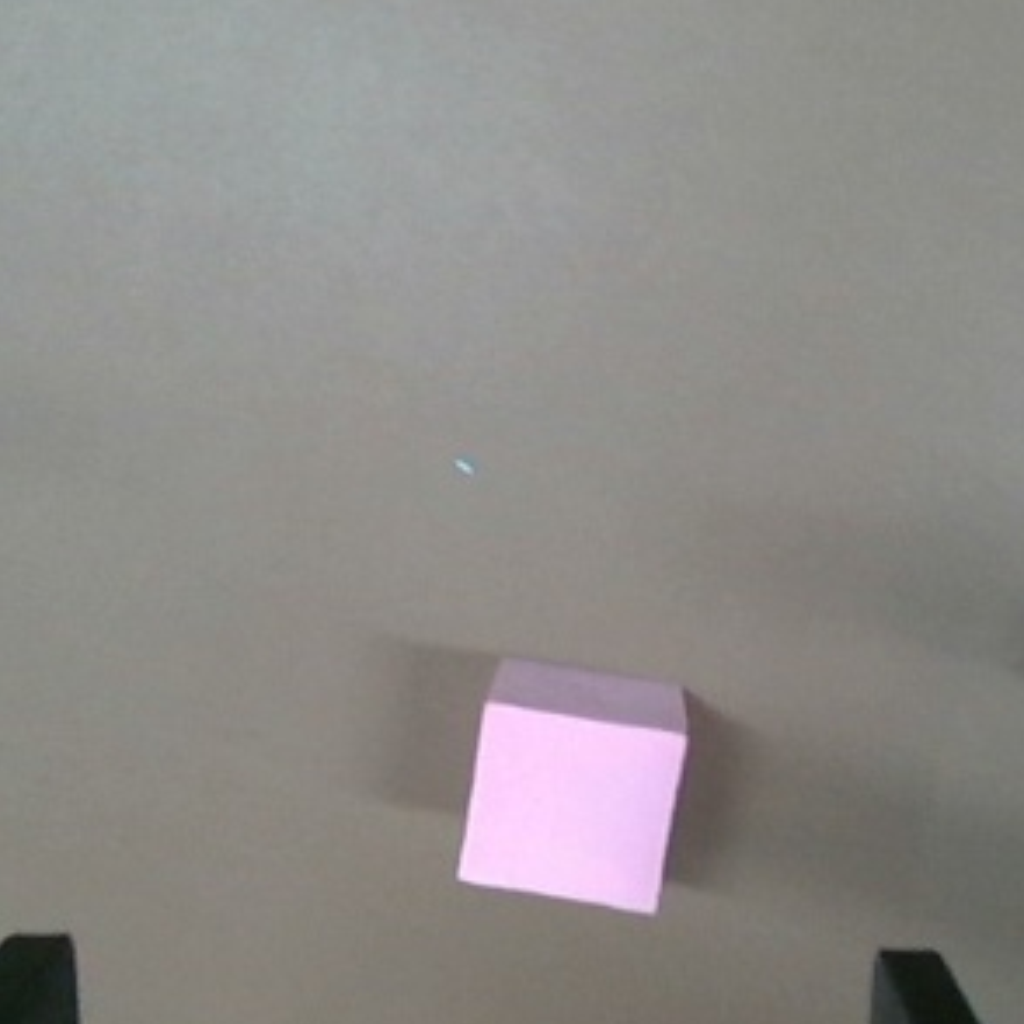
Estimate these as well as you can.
Planning a pinch grasp: is the purple block narrower than the 3 inches finger gap?
=> yes
What distance is the purple block from the camera at, in inches? Roughly is fine. Digits only.
=> 17
